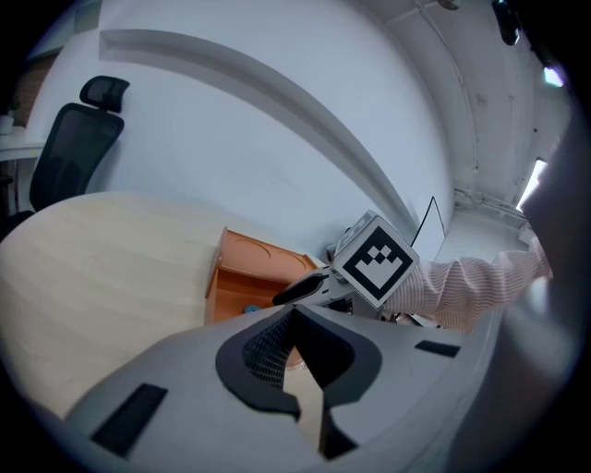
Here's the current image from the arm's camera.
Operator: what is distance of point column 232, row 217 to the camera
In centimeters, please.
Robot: 69.9 cm
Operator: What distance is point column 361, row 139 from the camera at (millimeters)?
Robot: 703 mm
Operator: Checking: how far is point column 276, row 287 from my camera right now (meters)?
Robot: 0.259 m
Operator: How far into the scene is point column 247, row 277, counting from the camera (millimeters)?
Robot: 228 mm
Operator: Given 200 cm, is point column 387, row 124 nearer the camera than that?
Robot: yes
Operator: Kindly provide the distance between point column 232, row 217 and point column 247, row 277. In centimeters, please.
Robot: 55.3 cm
